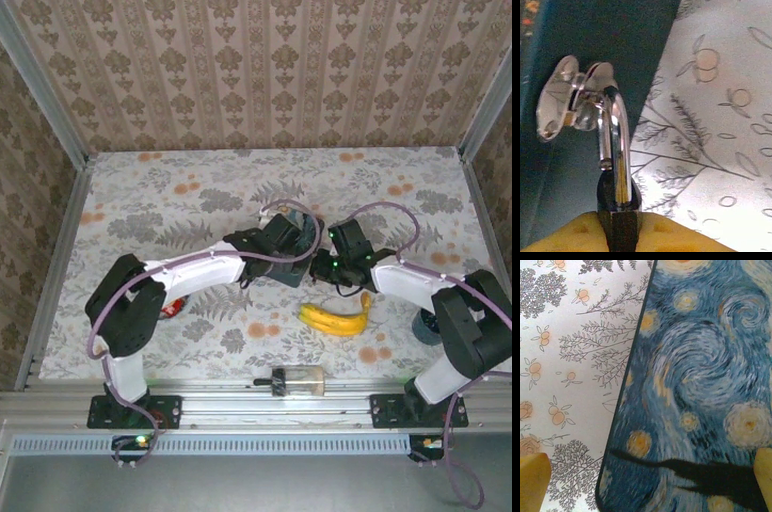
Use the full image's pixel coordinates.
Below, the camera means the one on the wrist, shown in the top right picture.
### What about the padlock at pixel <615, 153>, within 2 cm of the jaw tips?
Nope

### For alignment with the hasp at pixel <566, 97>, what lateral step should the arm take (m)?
left by 0.013

